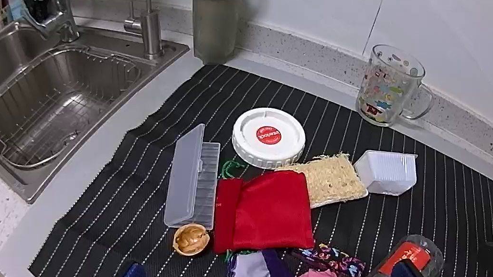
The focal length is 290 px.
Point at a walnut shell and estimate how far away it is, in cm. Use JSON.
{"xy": [190, 238], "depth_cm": 28.3}
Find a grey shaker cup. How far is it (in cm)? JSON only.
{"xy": [214, 12], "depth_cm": 40.2}
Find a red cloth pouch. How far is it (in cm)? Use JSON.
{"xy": [263, 218], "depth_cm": 28.7}
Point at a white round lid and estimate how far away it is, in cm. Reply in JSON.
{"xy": [268, 139], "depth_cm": 38.0}
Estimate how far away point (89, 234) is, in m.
0.274
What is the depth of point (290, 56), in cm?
50.4
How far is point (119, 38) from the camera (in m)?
0.523
